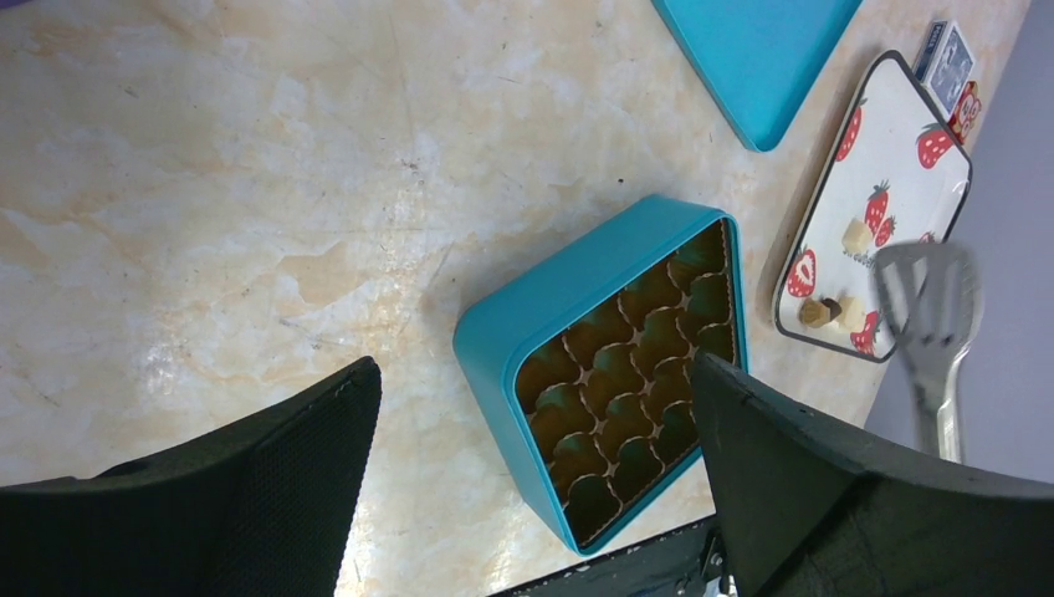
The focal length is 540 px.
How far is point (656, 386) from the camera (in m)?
0.361
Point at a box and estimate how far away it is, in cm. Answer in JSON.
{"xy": [579, 342], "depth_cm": 30.8}
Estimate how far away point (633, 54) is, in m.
0.320
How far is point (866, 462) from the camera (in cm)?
7.6
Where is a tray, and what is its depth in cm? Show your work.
Pixel: (898, 173)
Edge pixels: (826, 346), (930, 98)
Size in pixels = sqrt((930 - 826)^2 + (346 - 98)^2) = 269 px
True size ≈ 27.1 cm
Depth = focal length * true size / size in pixels = 540 * 27.1 / 269 = 54.4 cm
